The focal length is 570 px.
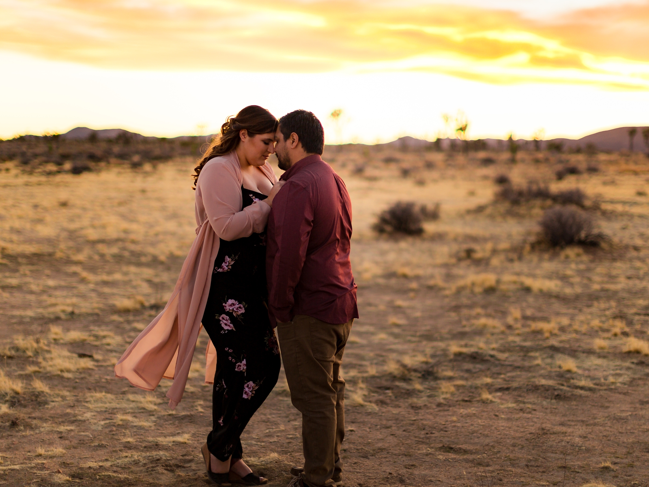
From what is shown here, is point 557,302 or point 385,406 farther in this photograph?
point 557,302

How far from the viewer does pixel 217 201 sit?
3230 mm

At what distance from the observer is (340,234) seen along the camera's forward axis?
3.28 metres

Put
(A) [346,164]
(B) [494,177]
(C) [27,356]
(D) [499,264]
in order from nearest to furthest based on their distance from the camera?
(C) [27,356], (D) [499,264], (B) [494,177], (A) [346,164]

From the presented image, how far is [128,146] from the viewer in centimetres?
5894

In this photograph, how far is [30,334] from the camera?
24.0 feet

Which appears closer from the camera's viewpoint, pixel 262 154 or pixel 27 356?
pixel 262 154

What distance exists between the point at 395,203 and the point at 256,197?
13.9 metres

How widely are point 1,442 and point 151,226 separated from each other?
41.1 ft

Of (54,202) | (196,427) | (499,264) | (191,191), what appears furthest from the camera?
(191,191)

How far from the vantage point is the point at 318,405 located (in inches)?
126

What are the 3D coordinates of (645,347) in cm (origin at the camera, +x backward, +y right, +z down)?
(-666, 381, 123)

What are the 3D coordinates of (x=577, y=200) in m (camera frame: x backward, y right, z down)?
(-18.79, 8.44, -1.43)

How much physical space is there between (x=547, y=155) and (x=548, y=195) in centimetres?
3992

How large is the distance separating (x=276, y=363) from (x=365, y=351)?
3721mm

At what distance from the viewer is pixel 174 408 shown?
17.0 ft

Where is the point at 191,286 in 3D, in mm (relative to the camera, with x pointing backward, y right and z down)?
(-3496, -803, 259)

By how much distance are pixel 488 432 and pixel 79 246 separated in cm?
1137

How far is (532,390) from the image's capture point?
5.64 meters

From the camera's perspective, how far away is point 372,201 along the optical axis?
79.8 feet

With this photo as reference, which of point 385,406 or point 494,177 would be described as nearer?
point 385,406

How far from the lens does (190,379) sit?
6.04 meters

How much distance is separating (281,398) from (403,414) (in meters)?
1.19
